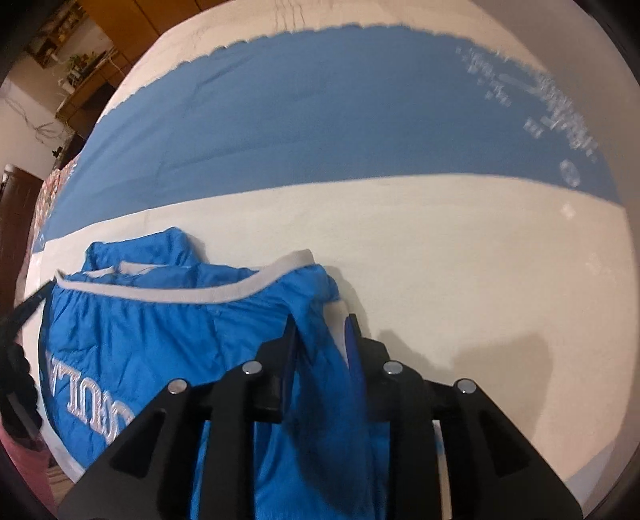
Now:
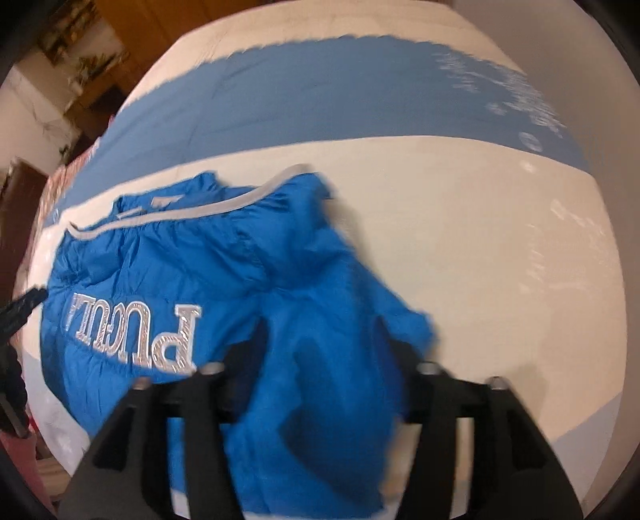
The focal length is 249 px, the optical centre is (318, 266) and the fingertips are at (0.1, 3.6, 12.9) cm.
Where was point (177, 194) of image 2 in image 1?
[146, 261]
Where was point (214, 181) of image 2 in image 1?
[184, 247]
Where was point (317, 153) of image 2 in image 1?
[308, 202]
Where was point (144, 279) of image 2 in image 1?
[124, 374]
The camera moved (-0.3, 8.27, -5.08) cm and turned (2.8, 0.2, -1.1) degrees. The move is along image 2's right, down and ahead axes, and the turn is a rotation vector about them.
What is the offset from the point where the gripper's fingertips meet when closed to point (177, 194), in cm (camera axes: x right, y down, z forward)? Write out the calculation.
In image 1: (146, 261)
Lens distortion: too large to triangulate
Depth by eye ≈ 24.3 cm
Right of the camera ≈ -16.1 cm
Down from the camera ≈ -8.3 cm
Offset = (right, down, depth) − fingertips = (-16.1, -8.3, 24.3) − (0.1, 3.6, 12.9) = (-16.2, -11.9, 11.4) cm
Would closing now pinch that exact spot? no
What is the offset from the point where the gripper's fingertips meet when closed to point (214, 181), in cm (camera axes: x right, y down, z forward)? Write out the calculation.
In image 1: (184, 247)
Lens distortion: too large to triangulate
Depth by eye ≈ 24.4 cm
Right of the camera ≈ -11.4 cm
Down from the camera ≈ -9.3 cm
Offset = (right, down, depth) − fingertips = (-11.4, -9.3, 24.4) − (0.1, 3.6, 12.9) = (-11.5, -12.9, 11.5) cm
Would closing now pinch that exact spot? no
